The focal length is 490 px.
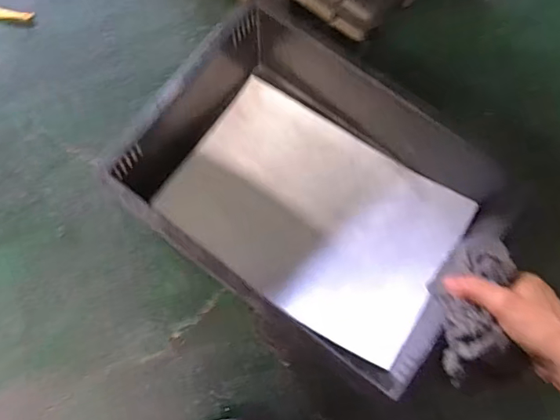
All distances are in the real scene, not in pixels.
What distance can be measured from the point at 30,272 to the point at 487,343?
46.3 centimetres

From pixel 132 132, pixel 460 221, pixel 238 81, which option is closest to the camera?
pixel 132 132

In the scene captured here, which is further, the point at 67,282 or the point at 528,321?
the point at 67,282

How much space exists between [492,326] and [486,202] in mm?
162

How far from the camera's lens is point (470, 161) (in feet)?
1.67

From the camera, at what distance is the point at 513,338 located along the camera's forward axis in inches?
15.03

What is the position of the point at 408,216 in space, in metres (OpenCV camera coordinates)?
(0.139, 0.007, 0.536)

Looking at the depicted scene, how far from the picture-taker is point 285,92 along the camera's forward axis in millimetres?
579

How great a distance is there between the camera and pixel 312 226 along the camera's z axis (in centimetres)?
54.0

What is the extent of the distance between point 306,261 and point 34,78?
0.39 meters

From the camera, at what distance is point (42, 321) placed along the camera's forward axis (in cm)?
52.7

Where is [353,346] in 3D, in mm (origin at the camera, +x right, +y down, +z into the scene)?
(72, 134, 489)

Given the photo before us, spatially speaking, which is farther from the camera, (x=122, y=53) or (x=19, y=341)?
(x=122, y=53)

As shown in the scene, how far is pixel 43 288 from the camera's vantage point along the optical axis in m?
0.53

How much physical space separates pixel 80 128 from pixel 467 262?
0.44 metres

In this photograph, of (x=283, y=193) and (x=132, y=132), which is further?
(x=283, y=193)

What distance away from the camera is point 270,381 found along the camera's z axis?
1.753 ft

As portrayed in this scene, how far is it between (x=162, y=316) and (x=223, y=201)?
142 mm

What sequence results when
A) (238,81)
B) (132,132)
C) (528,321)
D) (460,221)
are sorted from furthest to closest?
(238,81)
(460,221)
(132,132)
(528,321)

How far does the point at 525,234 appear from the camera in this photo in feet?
2.03

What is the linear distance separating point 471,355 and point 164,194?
0.33 metres

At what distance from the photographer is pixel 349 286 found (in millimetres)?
524

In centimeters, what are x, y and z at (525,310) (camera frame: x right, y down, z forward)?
(18.5, 7.6, 37.9)
